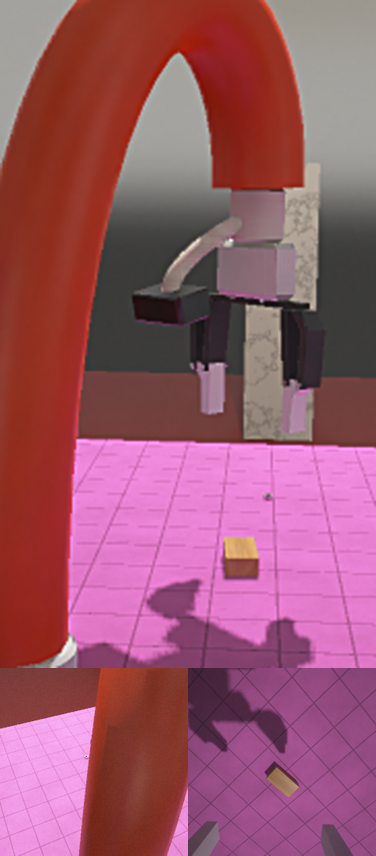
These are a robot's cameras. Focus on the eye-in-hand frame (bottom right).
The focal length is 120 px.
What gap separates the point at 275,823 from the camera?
0.251 metres

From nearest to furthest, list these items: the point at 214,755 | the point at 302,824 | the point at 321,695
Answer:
the point at 321,695 < the point at 214,755 < the point at 302,824

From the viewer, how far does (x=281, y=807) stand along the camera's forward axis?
0.244m

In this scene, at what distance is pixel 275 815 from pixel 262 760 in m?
0.114

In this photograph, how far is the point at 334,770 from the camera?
22.7cm

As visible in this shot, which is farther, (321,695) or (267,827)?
(267,827)

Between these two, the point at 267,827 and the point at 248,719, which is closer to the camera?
the point at 248,719

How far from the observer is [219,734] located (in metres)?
0.218

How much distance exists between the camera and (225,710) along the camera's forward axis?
0.210 meters

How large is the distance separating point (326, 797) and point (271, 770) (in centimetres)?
11.6

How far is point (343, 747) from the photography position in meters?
0.219

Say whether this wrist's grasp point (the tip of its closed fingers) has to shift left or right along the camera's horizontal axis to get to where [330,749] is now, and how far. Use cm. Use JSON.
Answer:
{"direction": "right", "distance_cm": 9.6}

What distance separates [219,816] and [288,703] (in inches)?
9.96

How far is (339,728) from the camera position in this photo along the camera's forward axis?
8.36 inches

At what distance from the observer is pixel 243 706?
0.684 feet

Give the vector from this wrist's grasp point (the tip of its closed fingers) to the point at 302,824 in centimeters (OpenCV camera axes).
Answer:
(5.3, 6.7, 14.6)

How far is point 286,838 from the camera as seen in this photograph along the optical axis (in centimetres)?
25.8

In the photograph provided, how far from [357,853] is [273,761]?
26.5cm

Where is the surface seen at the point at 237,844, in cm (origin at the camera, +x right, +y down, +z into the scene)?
(-9.4, 17.6, 26.3)

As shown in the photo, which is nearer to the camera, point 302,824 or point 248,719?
point 248,719

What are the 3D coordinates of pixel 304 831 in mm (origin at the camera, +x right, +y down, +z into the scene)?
(46, 143, 254)

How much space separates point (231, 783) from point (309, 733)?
6.75 inches

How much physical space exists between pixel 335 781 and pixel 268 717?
0.168 metres

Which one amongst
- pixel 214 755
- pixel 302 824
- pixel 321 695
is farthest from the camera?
pixel 302 824

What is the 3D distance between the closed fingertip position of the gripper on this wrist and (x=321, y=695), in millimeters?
209

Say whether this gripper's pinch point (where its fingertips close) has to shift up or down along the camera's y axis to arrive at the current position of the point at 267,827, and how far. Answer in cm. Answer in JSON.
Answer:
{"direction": "down", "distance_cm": 7.4}

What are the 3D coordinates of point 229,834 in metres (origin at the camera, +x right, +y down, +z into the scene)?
(-0.109, 0.151, 0.258)
